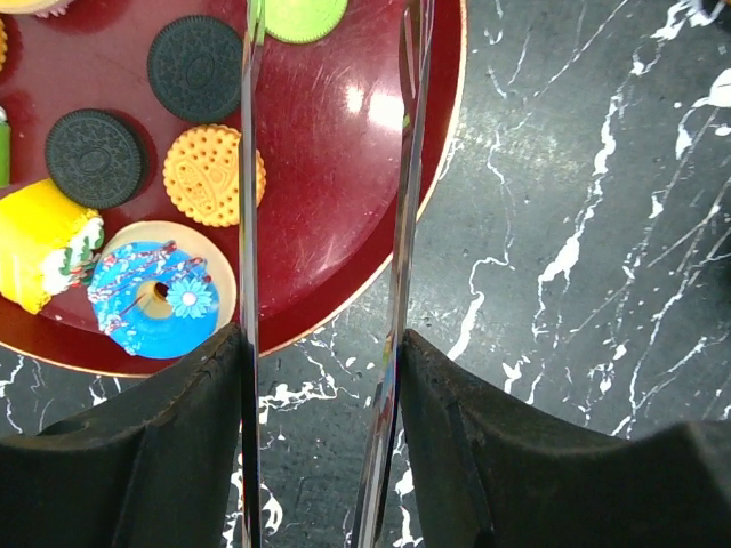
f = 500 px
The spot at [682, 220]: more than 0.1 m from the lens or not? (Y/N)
Y

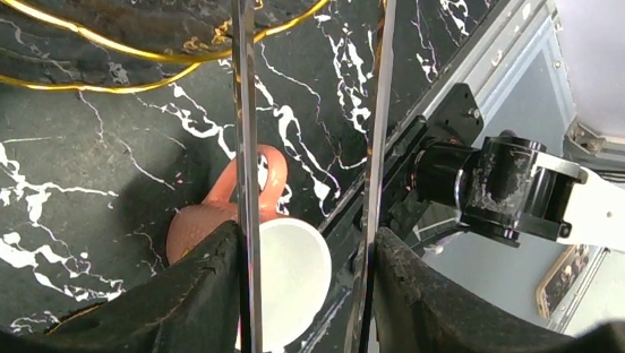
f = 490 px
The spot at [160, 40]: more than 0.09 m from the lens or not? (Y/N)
Y

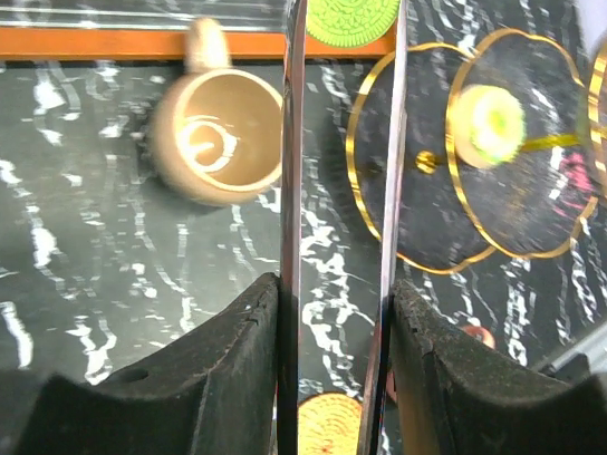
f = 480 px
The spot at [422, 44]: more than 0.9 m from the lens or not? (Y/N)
N

